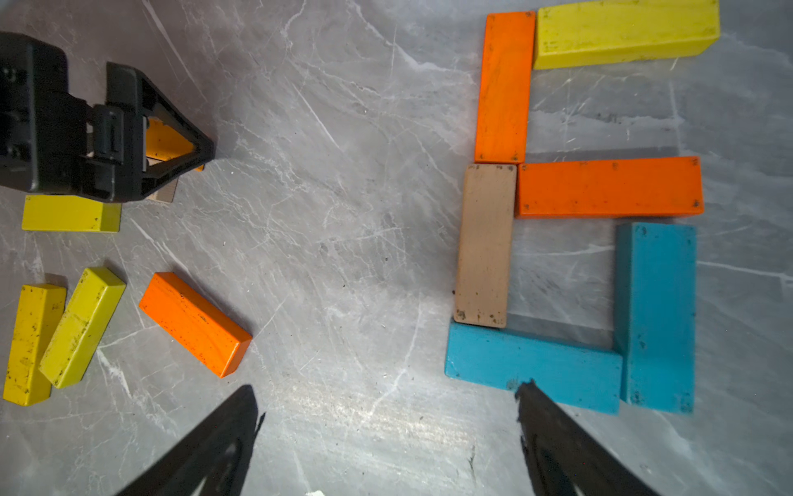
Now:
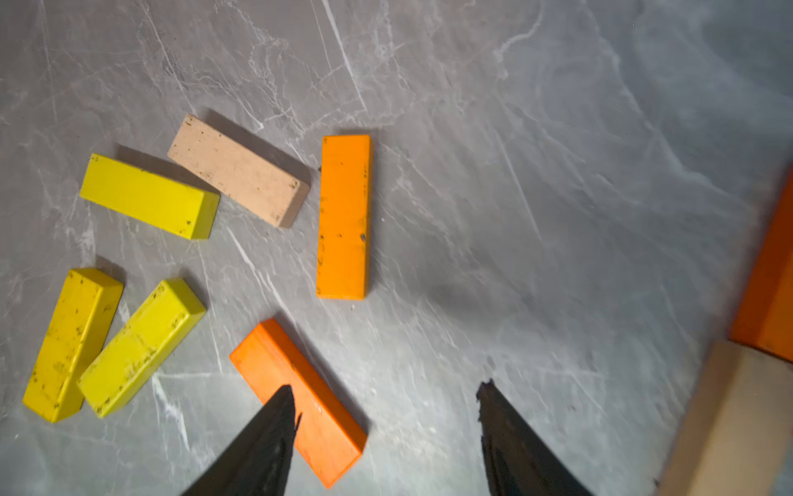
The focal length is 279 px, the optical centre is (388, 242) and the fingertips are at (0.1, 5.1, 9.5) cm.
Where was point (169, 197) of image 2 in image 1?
[80, 206]
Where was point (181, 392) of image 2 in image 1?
[119, 354]
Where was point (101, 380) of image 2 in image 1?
[54, 359]
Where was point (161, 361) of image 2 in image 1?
[100, 334]
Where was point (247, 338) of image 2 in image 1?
[148, 287]
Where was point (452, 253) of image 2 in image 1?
[282, 178]
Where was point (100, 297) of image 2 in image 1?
[45, 297]
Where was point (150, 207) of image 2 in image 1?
[69, 218]
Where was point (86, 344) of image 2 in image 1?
[41, 336]
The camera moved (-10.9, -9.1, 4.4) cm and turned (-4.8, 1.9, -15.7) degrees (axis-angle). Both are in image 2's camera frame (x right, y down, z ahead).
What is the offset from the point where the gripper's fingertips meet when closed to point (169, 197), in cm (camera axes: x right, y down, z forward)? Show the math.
In image 1: (80, 206)
Lens distortion: small
Corrected for the turn = (80, 206) rotated by (4.8, -1.9, 15.7) degrees = (76, 91)
Parallax in y = 91 - 197 = -106 px
Pixels from centre = 91 - 242 = -151 px
Depth = (focal length * move down - pixels from centre * move ahead) / parallax = (279 * (-9.1) - (-151) * 4.4) / (-106) = (-2538.9 - (-664.4)) / (-106) = -1874.5 / (-106) = 17.7 cm
Right of the camera ~ -14.0 cm
Down from the camera ~ -2.7 cm
From the fingertips = (right, down, depth) - fingertips = (-14.0, -2.7, 17.7) - (0.1, 5.1, 9.5) = (-14.1, -7.8, 8.2) cm
Would closing now pinch that exact spot? no
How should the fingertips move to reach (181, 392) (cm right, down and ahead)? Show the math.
In image 1: (119, 354)
Lens distortion: small
Corrected for the turn = (119, 354) rotated by (4.8, -1.9, 15.7) degrees = (88, 253)
Parallax in y = 253 - 392 = -139 px
Pixels from centre = 253 - 242 = 11 px
Depth = (focal length * move down - pixels from centre * move ahead) / parallax = (279 * (-9.1) - 11 * 4.4) / (-139) = (-2538.9 - 48.4) / (-139) = -2587.3 / (-139) = 18.6 cm
Right of the camera ~ -13.8 cm
Down from the camera ~ 9.4 cm
From the fingertips = (right, down, depth) - fingertips = (-13.8, 9.4, 18.6) - (0.1, 5.1, 9.5) = (-13.9, 4.3, 9.1) cm
Would closing now pinch that exact spot? no
